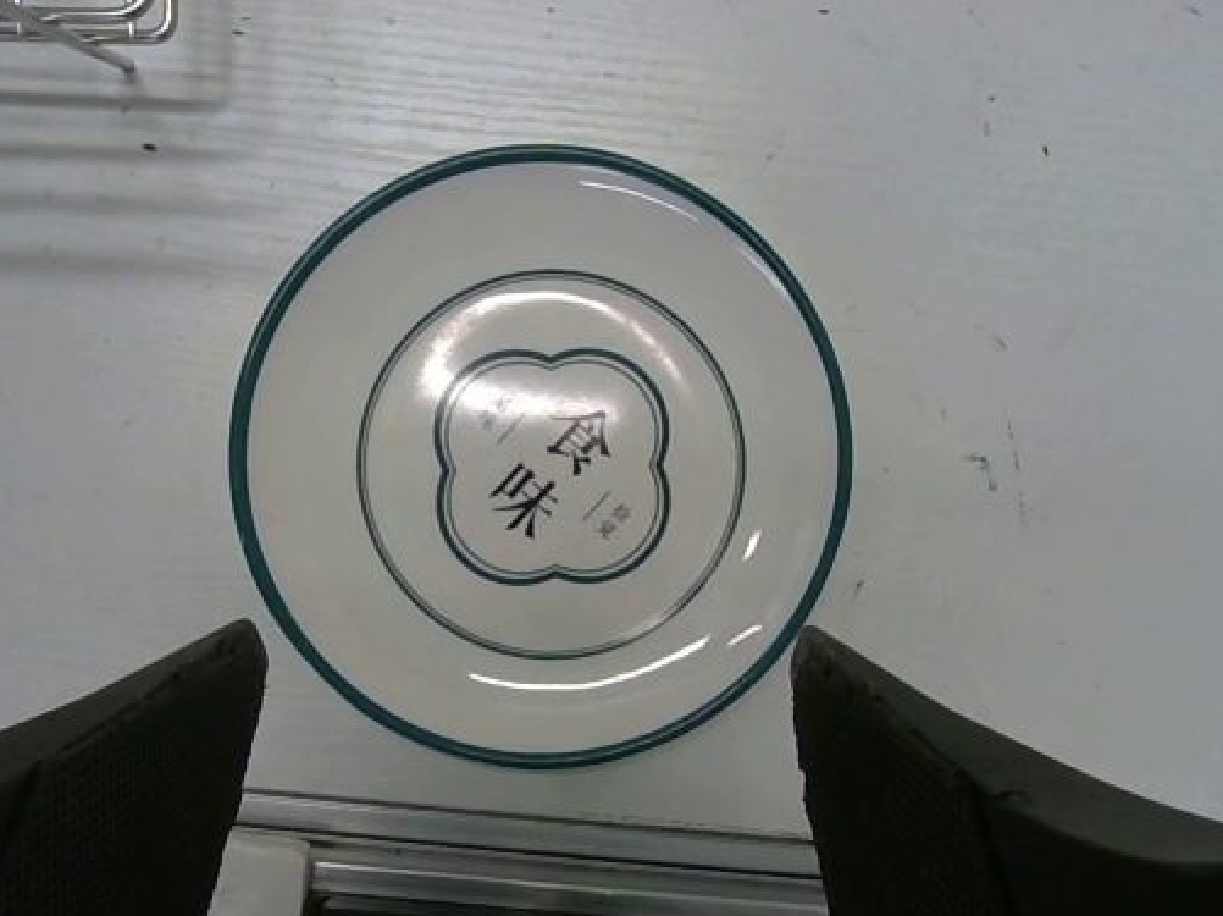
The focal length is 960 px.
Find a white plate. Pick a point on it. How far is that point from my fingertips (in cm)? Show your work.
Where the fingertips would meet: at (524, 649), depth ≈ 14.9 cm
White plate: at (540, 448), depth ≈ 28.8 cm
Ahead = object depth − fingertip depth = 28.8 − 14.9 = 13.9 cm
Right of the fingertips ≈ -0.1 cm
Down from the fingertips ≈ -4.5 cm
Distance = √(ahead² + right² + down²) = √(13.9² + (-0.1)² + (-4.5)²) = 14.6 cm
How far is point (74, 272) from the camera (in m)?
0.279
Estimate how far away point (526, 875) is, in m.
0.307
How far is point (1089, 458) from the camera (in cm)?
30.3
